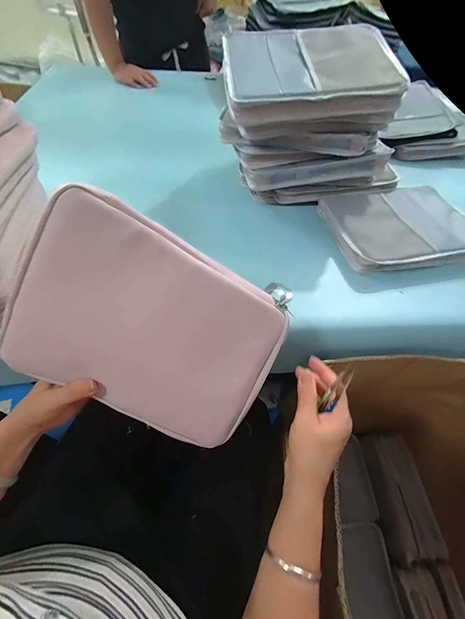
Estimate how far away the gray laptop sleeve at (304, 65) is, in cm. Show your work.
Endpoints: (224, 69), (399, 61)
Physical size ≈ 30.6 cm
Size in the image = √((399 − 224)² + (69 − 61)²) = 175 px
Focal length ≈ 290 px
Depth = focal length × physical size / size in the image = 290 × 30.6 / 175 = 50.7 cm
